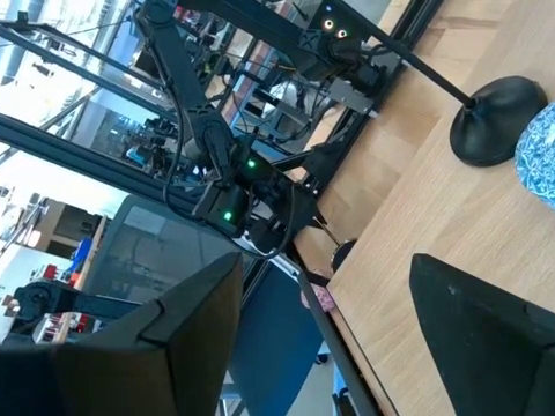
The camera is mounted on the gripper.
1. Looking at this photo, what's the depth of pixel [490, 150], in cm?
24.7 cm or so.
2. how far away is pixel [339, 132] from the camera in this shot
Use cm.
Maybe 74.1 cm.
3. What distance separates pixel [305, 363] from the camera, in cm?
Estimated at 116.6 cm.
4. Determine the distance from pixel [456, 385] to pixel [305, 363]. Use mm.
Straight line: 1175 mm.
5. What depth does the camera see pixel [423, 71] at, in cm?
The depth is 23.0 cm.
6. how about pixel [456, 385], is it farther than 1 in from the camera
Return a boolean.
True
